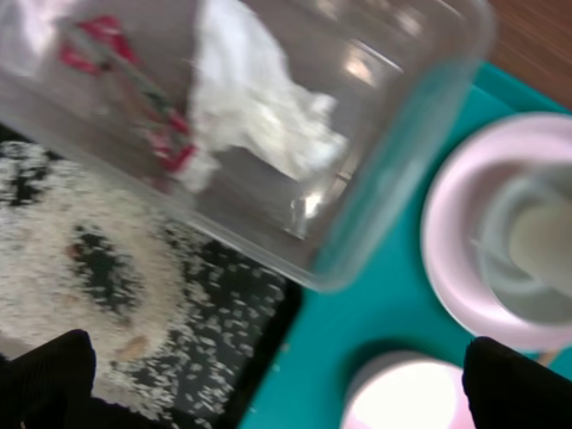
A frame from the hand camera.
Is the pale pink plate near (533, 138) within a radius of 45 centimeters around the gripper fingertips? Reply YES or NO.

YES

